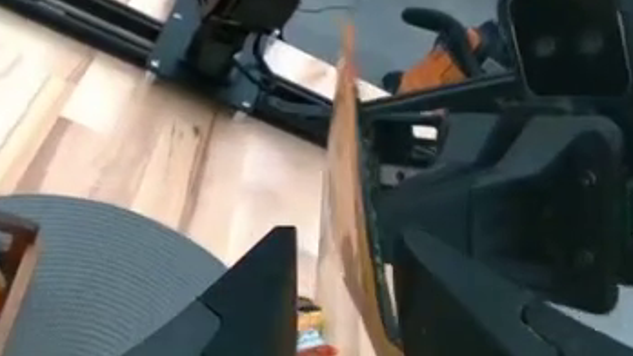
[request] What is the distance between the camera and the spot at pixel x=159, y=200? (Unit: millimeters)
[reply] 532 mm.
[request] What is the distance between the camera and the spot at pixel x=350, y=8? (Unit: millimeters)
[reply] 3018 mm.
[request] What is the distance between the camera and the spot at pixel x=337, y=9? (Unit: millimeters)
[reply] 2937 mm.
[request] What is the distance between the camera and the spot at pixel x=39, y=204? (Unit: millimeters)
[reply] 465 mm.
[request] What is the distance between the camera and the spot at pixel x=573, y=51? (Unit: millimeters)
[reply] 208 mm.
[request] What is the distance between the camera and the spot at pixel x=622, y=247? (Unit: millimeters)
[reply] 180 mm.
